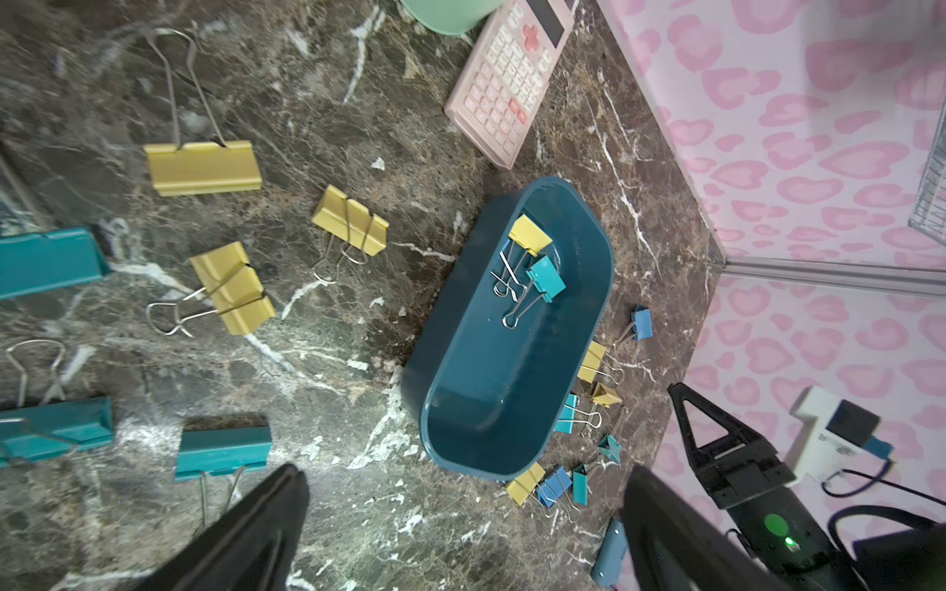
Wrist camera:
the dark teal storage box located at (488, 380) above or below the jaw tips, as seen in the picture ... Above
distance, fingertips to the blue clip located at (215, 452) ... 19.7 centimetres
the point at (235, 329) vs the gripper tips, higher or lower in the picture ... Higher
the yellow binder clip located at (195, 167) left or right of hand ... Left
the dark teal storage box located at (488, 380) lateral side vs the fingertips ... Right
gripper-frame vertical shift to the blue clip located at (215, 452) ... Down 8.9 centimetres
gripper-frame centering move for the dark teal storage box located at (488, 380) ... Right 2.8 centimetres and down 15.1 centimetres
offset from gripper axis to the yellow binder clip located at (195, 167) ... Left 15.0 centimetres and up 6.4 centimetres
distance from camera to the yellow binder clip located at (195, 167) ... 18.6 centimetres
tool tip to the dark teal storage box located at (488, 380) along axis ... 21.8 centimetres
